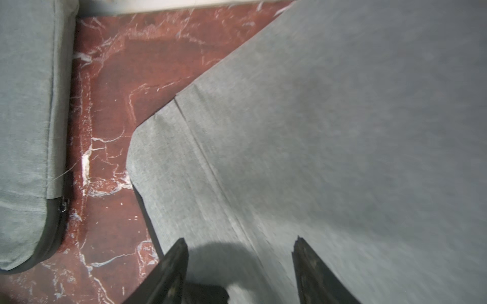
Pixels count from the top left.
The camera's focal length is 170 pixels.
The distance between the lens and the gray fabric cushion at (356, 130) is 10.9 cm.
